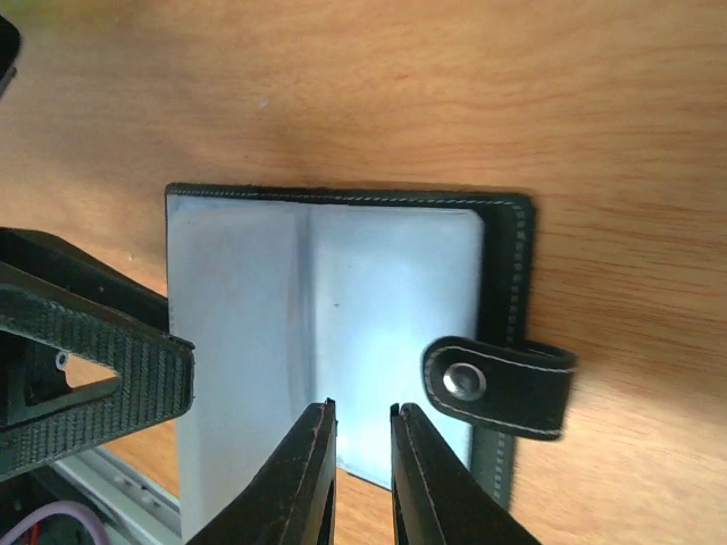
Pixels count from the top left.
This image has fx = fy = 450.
The distance between the lens and the point at (422, 477) is 6 cm.
The picture puts the point at (373, 50) at a depth of 14 cm.
From the viewpoint of this photo, the point at (610, 343) is 12 cm away.
The distance from the camera to the point at (429, 311) comes out to 13 cm.
